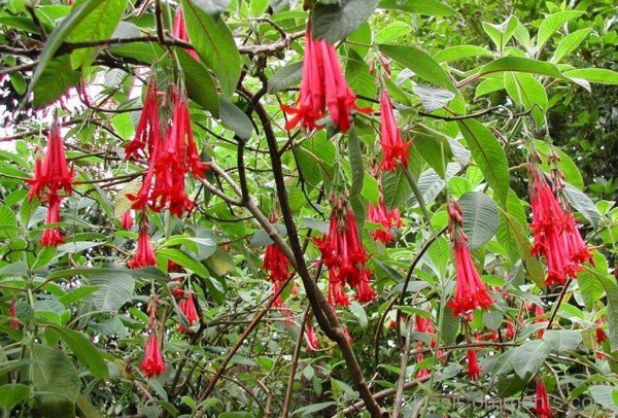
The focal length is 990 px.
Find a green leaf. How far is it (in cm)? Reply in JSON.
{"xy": [487, 157], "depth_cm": 70.6}
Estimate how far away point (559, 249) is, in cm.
75.4
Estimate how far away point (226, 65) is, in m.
0.561
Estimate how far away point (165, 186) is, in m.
0.567
